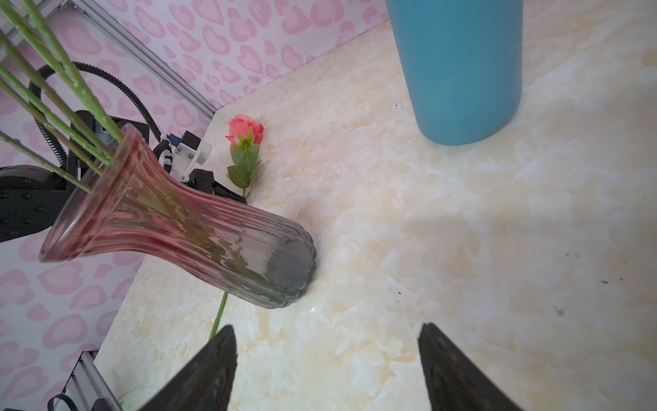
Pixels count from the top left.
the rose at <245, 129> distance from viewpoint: 48.8 centimetres.
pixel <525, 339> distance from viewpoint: 16.5 centimetres.
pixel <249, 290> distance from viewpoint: 23.7 centimetres.
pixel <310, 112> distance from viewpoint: 44.9 centimetres.
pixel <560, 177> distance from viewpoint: 19.2 centimetres.
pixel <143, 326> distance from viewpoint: 46.4 centimetres.
